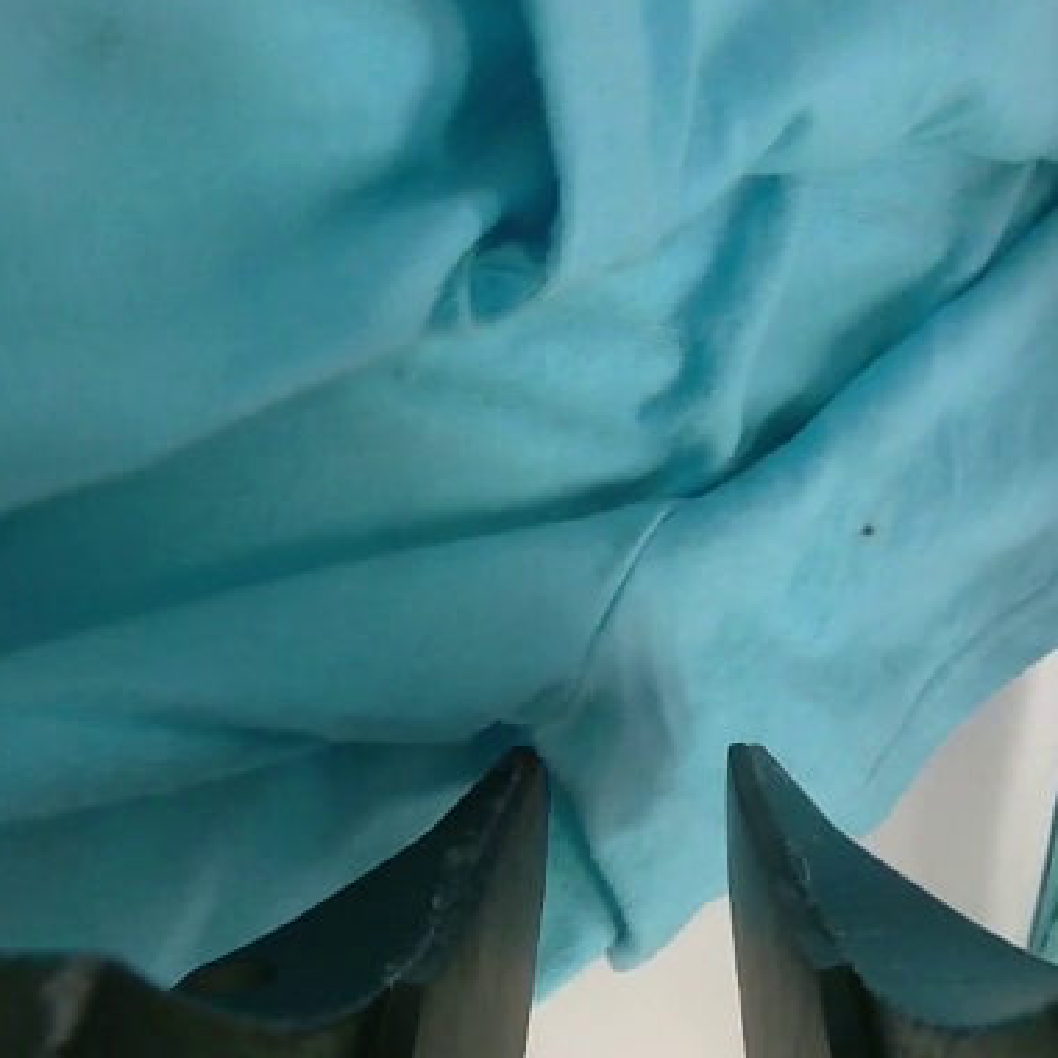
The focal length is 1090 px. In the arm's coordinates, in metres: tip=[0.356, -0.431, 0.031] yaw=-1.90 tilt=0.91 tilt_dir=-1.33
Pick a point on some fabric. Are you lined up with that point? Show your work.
Fabric: at (210, 516)
Going straight down, the gripper lands at: (613, 764)
Offset right in the picture ≈ -0.047 m
Offset up in the picture ≈ 0.046 m
Picture right, in the arm's axes = (cos(yaw), sin(yaw)) = (cos(-1.90), sin(-1.90)) = (-0.323, -0.946)
Picture up, in the arm's axes = (-sin(yaw), cos(yaw)) = (0.946, -0.323)
Move = offset right × picture right + offset up × picture up = -0.047 × (-0.323, -0.946) + 0.046 × (0.946, -0.323) = (0.059, 0.030) m
New position = tip + move = (0.356, -0.431) + (0.059, 0.030) = (0.415, -0.401) m
Distance to move = √(0.059² + 0.030²) = 0.066 m
Lined up (within 0.02 m)? 0.066 ≥ 0.02, so no
